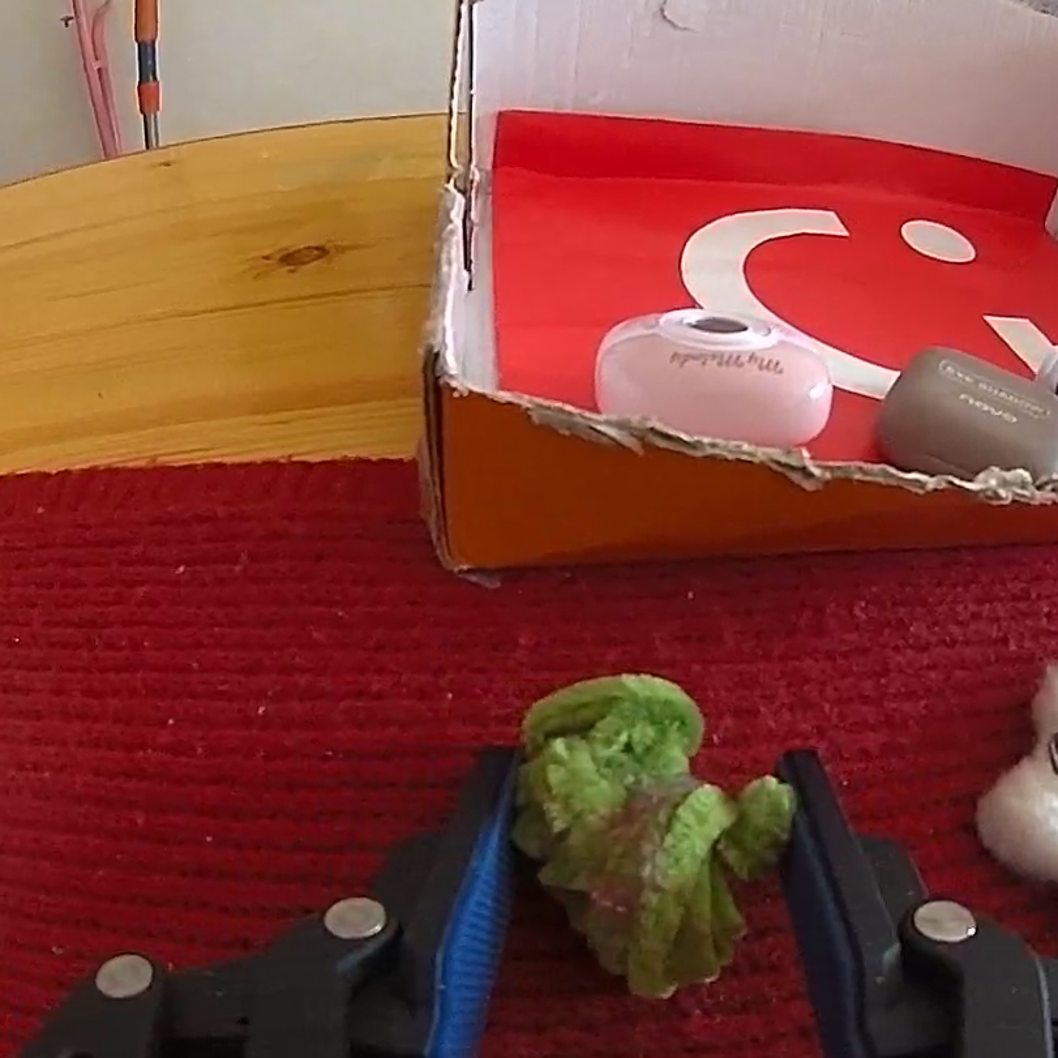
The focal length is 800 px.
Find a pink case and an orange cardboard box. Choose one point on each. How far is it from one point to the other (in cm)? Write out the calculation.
Pink case: pixel (715, 377), depth ≈ 15.5 cm
Orange cardboard box: pixel (778, 513), depth ≈ 13.9 cm
Gap across the image ≈ 3.0 cm
Depth gap = 15.5 − 13.9 = 1.6 cm
Straight-line distance = √(gap across the image² + depth gap²) = √(3.0² + 1.6²) = 3.4 cm
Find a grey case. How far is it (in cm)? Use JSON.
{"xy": [982, 428], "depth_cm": 16.8}
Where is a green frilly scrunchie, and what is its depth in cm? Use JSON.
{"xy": [647, 844], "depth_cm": 9.7}
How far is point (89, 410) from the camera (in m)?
0.181
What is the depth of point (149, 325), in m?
0.210
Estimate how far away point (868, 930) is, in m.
0.077
